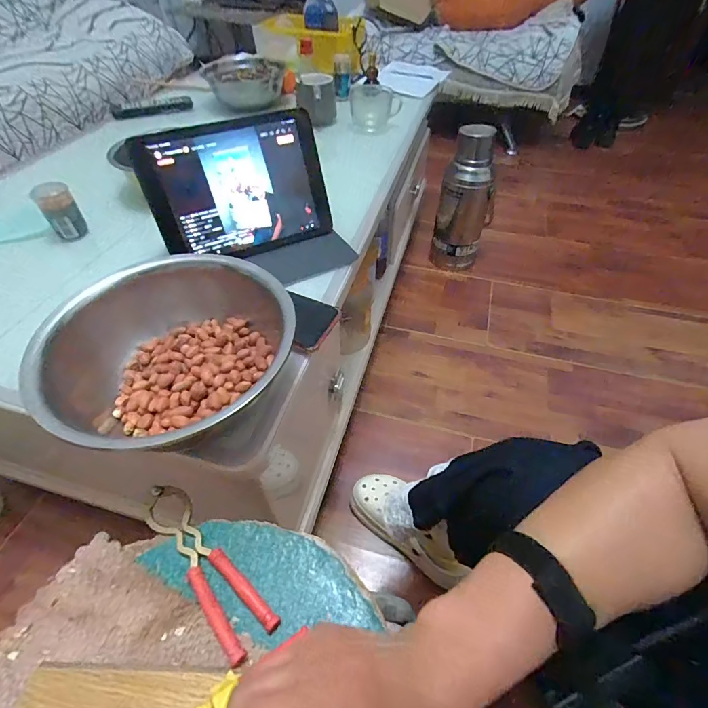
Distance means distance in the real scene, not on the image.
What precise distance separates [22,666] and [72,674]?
1.62 inches

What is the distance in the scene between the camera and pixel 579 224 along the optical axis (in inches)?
58.86

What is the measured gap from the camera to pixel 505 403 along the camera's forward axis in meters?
0.951

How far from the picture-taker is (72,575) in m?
0.306

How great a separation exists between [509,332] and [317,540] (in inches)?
37.67

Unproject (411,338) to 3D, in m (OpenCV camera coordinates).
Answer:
(0.163, -0.043, 1.095)

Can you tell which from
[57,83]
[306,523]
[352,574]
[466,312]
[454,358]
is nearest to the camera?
[352,574]

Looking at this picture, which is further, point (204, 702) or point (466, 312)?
point (466, 312)

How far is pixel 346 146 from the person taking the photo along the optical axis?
99.8 centimetres

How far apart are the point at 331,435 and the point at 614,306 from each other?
0.988 m

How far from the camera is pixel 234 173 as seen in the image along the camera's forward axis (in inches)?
20.84

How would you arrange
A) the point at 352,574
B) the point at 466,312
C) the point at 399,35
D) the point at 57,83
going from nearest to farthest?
1. the point at 352,574
2. the point at 466,312
3. the point at 57,83
4. the point at 399,35

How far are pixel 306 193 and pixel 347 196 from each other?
23.86 inches

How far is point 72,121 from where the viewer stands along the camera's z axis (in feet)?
4.903

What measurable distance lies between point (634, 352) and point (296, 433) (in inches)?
37.22

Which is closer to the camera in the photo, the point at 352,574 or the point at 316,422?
the point at 352,574

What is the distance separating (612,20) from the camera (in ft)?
6.355

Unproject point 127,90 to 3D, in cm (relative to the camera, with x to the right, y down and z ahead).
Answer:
(-96.8, -112.7, 166.2)

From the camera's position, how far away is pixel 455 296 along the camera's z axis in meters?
1.226

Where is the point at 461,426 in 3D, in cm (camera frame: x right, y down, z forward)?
(25.1, 17.0, 90.8)

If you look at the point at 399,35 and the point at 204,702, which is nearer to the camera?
the point at 204,702

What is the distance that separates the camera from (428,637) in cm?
22.4

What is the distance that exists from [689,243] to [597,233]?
362 millimetres
